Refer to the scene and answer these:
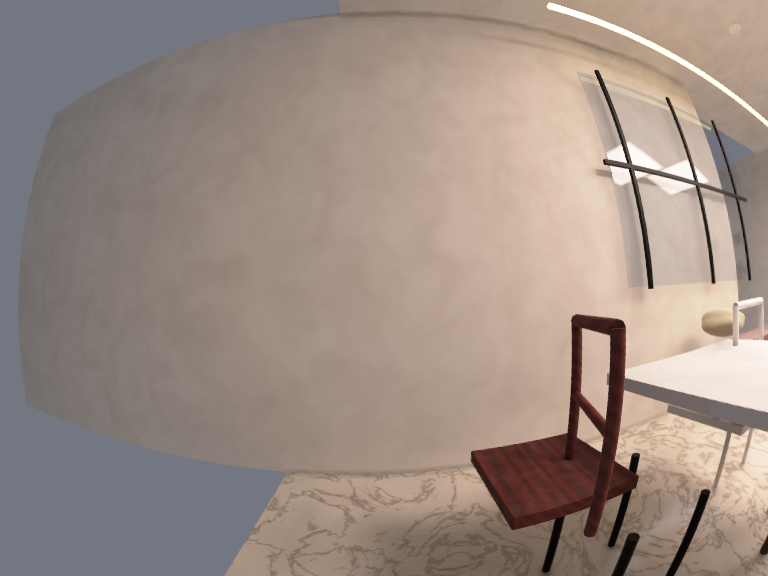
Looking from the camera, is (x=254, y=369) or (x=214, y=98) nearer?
(x=254, y=369)

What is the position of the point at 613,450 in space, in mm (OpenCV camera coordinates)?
(493, 349, 487)

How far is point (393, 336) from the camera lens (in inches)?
71.36

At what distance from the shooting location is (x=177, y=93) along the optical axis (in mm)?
1946

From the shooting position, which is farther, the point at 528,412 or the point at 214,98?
the point at 214,98

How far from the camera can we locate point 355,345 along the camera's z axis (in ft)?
5.933

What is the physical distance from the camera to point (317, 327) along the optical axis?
1.815 meters

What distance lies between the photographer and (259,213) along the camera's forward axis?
1864mm

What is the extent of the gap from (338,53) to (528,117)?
1.527 meters

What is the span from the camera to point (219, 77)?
76.81 inches

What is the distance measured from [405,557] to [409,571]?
91 mm

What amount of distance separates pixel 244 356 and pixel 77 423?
215.8cm

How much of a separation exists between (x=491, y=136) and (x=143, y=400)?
10.360ft

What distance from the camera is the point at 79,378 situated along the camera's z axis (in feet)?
5.808

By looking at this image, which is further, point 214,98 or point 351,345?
point 214,98

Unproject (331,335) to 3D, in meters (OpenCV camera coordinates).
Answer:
(-0.307, 0.278, 1.812)

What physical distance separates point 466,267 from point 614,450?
1.434 meters

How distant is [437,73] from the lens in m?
1.944

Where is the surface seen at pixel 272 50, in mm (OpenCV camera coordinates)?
(-918, -1956, 1967)

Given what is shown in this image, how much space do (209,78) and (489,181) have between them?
2.401m

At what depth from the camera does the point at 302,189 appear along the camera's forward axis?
1.874 metres
